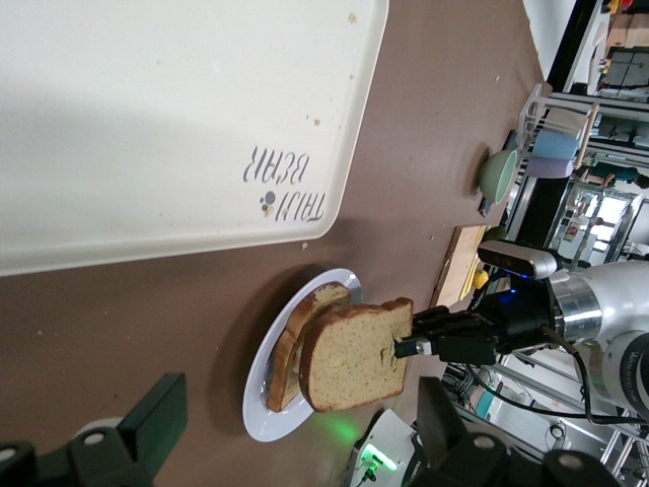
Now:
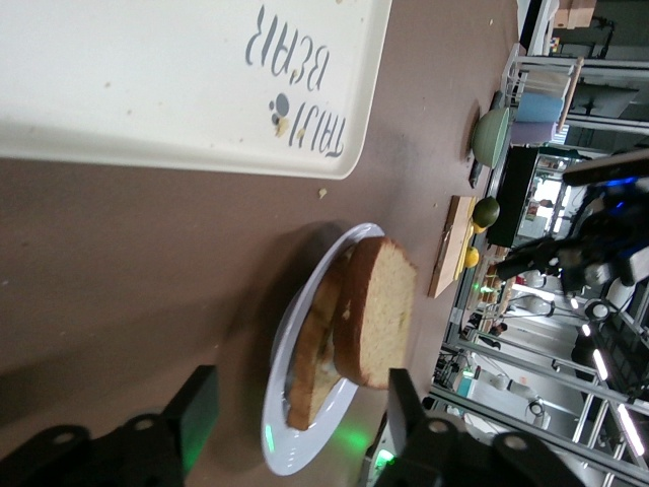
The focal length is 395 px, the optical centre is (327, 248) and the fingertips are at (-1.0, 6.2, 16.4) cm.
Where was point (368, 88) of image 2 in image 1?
[344, 172]
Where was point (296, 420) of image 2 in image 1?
[272, 404]
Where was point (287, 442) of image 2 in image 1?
[264, 419]
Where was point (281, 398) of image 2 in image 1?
[261, 387]
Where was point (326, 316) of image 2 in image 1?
[295, 335]
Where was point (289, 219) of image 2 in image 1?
[276, 266]
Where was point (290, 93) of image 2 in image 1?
[276, 189]
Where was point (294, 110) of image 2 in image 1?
[279, 198]
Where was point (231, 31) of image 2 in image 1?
[233, 167]
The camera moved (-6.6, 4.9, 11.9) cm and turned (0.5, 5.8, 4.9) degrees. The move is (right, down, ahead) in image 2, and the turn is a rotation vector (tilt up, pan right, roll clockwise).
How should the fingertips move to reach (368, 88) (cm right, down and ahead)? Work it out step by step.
In image 1: (344, 172)
Lens distortion: small
With the camera's turn undone = (344, 172) rotated by (-0.5, -5.8, -4.9) degrees = (298, 176)
Shift in y = 176 - 88 = 88 px
Pixels from centre = 176 - 248 = -72 px
Depth = (focal length * move down - pixels from centre * move ahead) / shift = (395 * 4.9 - (-72) * 11.9) / 88 = (1935.5 - (-856.8)) / 88 = 2792.3 / 88 = 31.7 cm
Right of the camera = (x - centre x) * depth / focal length = (368 - 327) * 31.7 / 395 = 3.3 cm
Down from the camera = (y - centre y) * depth / focal length = (88 - 248) * 31.7 / 395 = -12.8 cm
From the fingertips = (right, down, depth) - fingertips = (3.3, -12.8, 31.7) - (-1.0, 6.2, 16.4) = (4.3, -19.0, 15.3) cm
Would the fingertips close on that exact spot? no
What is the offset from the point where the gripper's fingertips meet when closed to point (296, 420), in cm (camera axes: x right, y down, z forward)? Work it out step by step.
In image 1: (272, 404)
Lens distortion: small
With the camera's turn undone = (272, 404) rotated by (-0.5, -5.8, -4.9) degrees = (244, 417)
Shift in x = 244 - 296 = -52 px
Pixels from centre = 244 - 327 = -83 px
Depth = (focal length * move right - pixels from centre * move ahead) / shift = (395 * (-6.6) - (-83) * 11.9) / (-52) = (-2607 - (-987.7)) / (-52) = -1619.3 / (-52) = 31.1 cm
Right of the camera = (x - centre x) * depth / focal length = (296 - 327) * 31.1 / 395 = -2.4 cm
Down from the camera = (y - centre y) * depth / focal length = (420 - 248) * 31.1 / 395 = 13.5 cm
From the fingertips = (right, down, depth) - fingertips = (-2.4, 13.5, 31.1) - (-1.0, 6.2, 16.4) = (-1.4, 7.3, 14.7) cm
Would the fingertips close on that exact spot? no
